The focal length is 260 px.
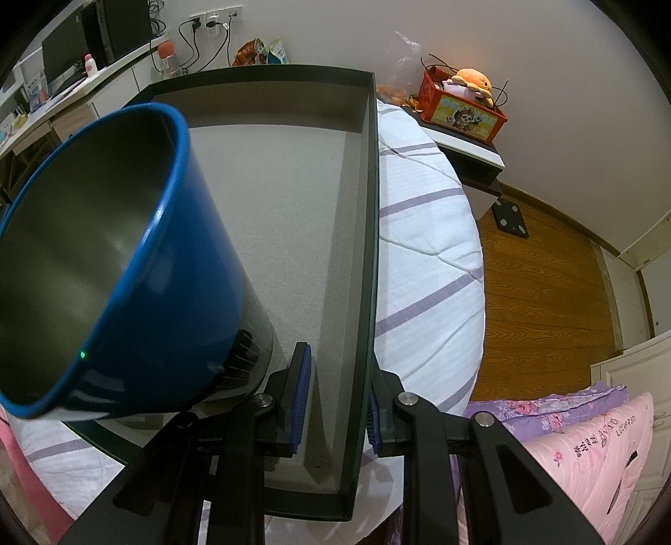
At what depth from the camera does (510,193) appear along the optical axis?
4.157 ft

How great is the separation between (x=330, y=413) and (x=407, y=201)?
0.15 m

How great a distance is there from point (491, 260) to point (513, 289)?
0.18 meters

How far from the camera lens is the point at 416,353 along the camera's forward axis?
13.7cm

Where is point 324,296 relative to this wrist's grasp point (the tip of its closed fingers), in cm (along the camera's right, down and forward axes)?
(-0.5, -3.1, 1.7)

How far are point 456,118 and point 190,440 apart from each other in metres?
1.11

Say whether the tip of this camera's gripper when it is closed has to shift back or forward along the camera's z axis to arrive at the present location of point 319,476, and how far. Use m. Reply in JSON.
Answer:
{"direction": "back", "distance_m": 0.021}

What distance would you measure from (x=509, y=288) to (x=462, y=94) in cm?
87.0

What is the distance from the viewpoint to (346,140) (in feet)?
0.65

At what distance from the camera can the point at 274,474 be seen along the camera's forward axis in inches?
4.21

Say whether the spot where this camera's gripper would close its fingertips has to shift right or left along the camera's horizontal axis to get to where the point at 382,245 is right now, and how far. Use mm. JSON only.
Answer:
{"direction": "right", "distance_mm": 32}

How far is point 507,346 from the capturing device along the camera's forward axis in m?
0.89

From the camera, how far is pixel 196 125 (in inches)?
7.88

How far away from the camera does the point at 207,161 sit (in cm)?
18.1

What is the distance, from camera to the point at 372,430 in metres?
0.07

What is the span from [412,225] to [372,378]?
0.12m

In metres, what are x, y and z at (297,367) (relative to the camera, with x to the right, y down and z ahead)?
(-0.013, 0.032, 0.100)

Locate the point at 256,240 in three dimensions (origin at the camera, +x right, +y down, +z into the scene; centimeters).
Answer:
(-4.7, -2.9, 15.6)

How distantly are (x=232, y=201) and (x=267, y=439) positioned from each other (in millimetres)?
154

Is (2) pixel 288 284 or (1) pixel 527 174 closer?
(2) pixel 288 284

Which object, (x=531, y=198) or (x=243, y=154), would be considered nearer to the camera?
(x=243, y=154)

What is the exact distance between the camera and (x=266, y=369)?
0.410ft

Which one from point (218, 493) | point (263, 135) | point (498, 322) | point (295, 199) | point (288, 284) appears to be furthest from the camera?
point (498, 322)

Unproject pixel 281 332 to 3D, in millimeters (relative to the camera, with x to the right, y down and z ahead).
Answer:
(-27, 25, 136)

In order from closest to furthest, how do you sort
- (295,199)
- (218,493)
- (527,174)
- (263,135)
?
1. (218,493)
2. (295,199)
3. (263,135)
4. (527,174)

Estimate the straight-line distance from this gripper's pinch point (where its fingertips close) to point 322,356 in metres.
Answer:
0.007

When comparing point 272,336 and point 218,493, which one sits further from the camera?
point 272,336
